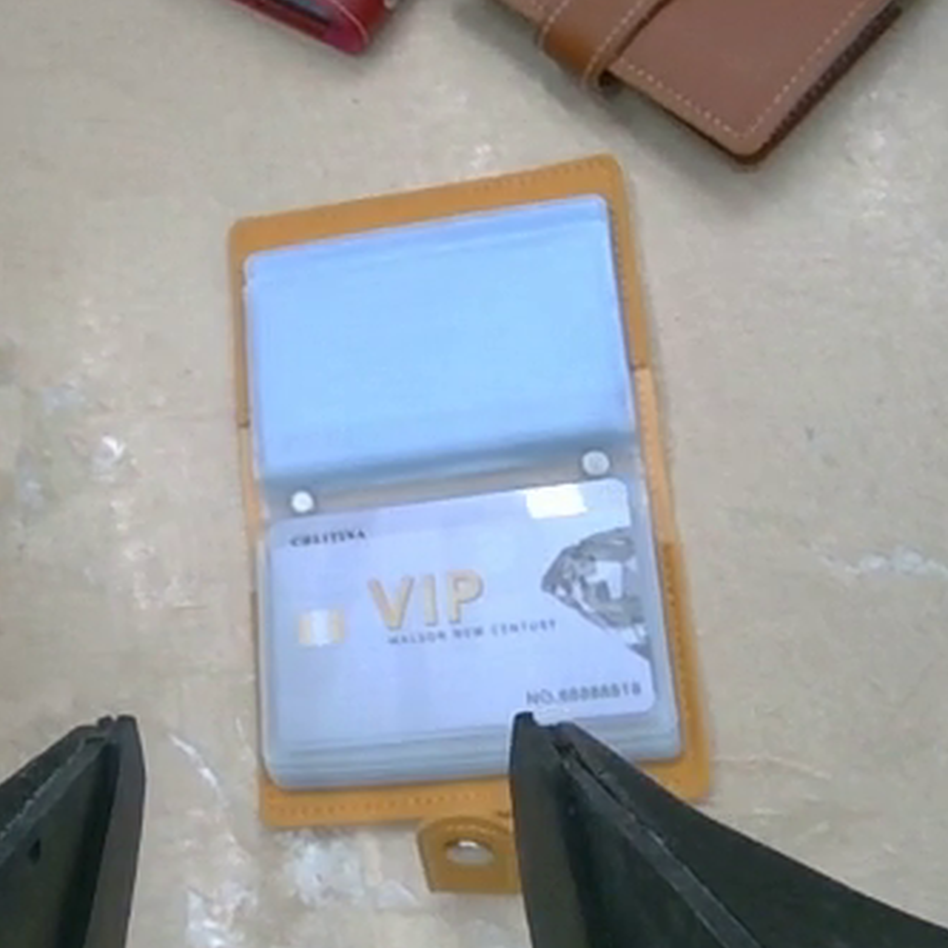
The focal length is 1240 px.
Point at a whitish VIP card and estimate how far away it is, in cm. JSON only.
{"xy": [451, 604], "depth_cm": 28.6}
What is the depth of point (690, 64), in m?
0.30
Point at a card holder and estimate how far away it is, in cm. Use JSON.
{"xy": [459, 496], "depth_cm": 29.6}
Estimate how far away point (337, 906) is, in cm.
28.8
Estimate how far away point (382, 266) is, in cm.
31.8
